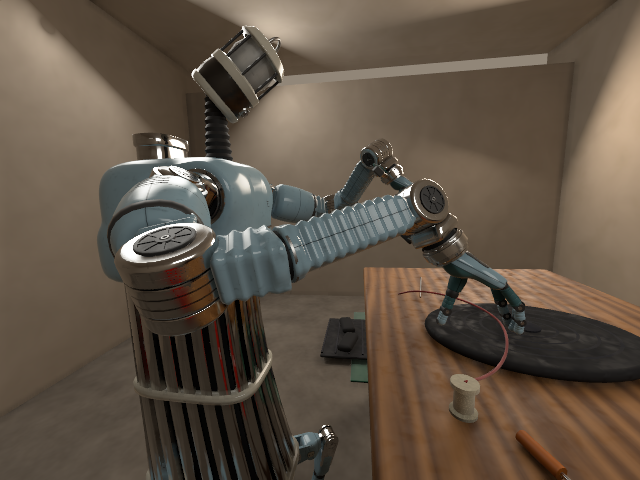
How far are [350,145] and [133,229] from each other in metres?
2.729

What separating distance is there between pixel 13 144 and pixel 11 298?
82.1 centimetres

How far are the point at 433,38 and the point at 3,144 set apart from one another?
123.27 inches

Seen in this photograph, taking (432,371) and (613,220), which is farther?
(613,220)

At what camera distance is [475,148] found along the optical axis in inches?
105.60

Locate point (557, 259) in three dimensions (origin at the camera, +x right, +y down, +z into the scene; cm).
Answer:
(226.8, 18.6, 268.6)

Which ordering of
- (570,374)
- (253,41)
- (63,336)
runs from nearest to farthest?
(570,374)
(253,41)
(63,336)

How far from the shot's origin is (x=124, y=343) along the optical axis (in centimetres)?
216.9

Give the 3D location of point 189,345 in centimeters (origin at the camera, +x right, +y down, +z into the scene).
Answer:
(-32.9, 26.6, 70.8)

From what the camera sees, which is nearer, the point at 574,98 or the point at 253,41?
the point at 253,41

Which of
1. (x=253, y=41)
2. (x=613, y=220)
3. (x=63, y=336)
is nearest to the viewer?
(x=253, y=41)

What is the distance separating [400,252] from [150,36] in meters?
2.976

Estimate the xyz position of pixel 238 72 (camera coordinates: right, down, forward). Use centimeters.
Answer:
(-18.4, -37.7, 63.3)

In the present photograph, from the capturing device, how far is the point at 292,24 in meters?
2.250

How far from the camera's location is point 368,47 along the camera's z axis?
262.7cm

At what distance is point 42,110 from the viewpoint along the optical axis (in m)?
1.641

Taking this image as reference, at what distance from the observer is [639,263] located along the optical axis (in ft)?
6.227

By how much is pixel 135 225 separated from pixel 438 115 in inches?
116.28

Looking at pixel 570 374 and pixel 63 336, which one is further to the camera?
pixel 63 336

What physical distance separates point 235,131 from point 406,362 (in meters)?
2.958

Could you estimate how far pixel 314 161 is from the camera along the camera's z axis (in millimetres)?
2910

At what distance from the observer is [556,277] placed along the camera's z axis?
1.199m

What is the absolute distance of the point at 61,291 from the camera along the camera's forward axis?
1.744 meters
